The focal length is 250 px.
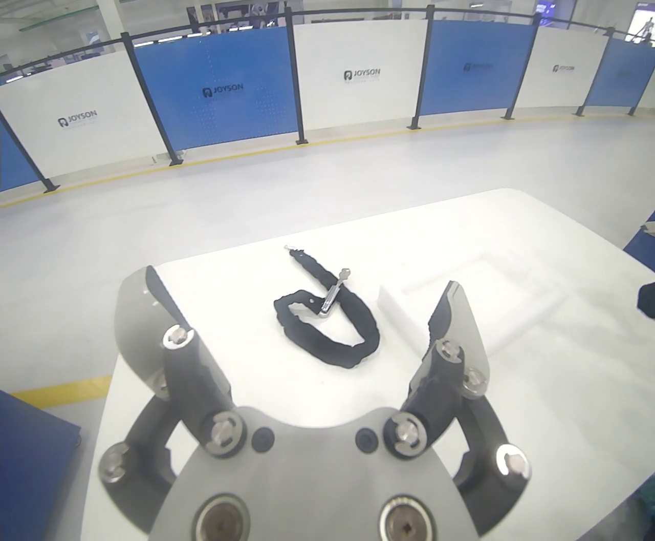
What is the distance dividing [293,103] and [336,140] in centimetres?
62.8

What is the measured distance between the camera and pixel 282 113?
2.657 m

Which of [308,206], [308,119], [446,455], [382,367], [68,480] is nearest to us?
[446,455]

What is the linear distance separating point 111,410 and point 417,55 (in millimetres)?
3505

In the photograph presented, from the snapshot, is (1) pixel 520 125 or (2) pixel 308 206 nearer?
(2) pixel 308 206

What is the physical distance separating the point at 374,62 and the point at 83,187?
3364 mm

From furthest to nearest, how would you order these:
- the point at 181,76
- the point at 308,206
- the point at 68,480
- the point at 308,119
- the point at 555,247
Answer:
the point at 308,119 > the point at 181,76 > the point at 308,206 > the point at 68,480 > the point at 555,247

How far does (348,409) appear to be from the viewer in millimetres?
306

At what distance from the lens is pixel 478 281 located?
42.2 cm

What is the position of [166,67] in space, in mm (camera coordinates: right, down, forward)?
(-1421, -1900, 2146)

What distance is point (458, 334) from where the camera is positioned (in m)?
0.093

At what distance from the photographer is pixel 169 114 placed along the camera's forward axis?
7.938 ft

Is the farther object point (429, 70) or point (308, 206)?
point (429, 70)

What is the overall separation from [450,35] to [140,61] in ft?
9.923

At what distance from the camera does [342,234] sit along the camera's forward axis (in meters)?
0.572

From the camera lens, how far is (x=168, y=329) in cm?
8.1

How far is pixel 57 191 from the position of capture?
2490mm

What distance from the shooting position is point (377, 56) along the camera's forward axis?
240.7 cm

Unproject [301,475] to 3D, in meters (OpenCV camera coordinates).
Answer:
(-0.004, 0.046, 0.054)

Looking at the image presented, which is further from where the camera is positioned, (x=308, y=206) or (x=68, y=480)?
(x=308, y=206)

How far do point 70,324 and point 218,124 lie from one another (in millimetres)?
2335

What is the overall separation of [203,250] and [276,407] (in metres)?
1.494

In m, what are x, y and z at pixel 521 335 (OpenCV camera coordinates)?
(0.312, 0.099, 0.361)
